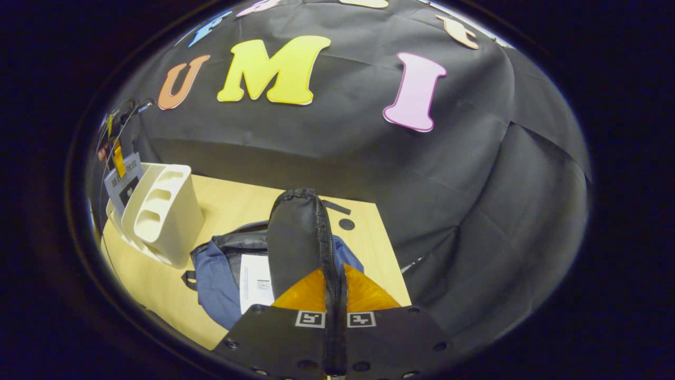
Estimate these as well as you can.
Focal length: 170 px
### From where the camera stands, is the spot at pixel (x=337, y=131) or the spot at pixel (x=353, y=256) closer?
The spot at pixel (x=353, y=256).

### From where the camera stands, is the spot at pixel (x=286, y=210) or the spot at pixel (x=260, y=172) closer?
The spot at pixel (x=286, y=210).

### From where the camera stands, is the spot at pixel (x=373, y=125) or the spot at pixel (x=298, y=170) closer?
The spot at pixel (x=373, y=125).

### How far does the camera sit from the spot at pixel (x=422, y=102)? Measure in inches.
15.1 in.

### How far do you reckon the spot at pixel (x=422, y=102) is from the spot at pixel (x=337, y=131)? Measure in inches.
11.3 in.

